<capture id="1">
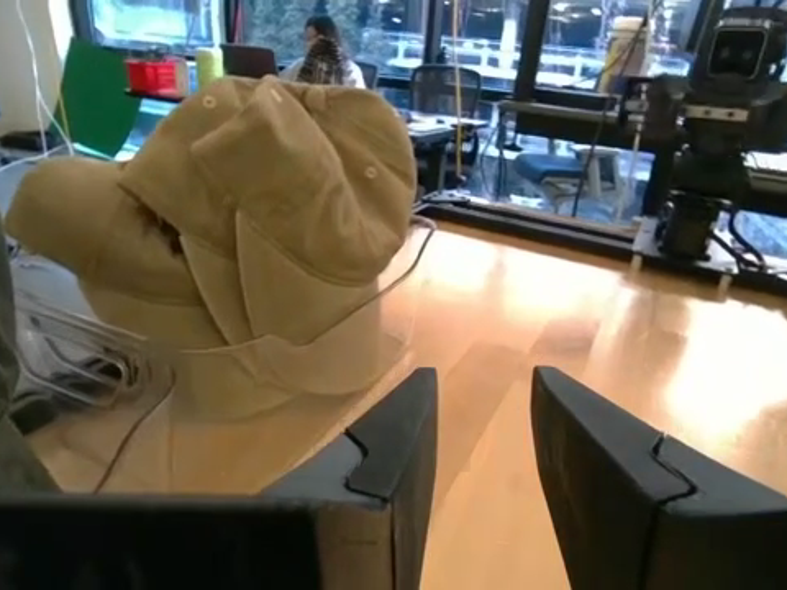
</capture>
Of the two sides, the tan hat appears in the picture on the left.
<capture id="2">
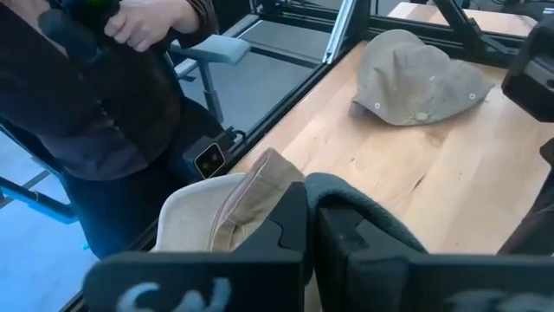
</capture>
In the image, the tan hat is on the right.
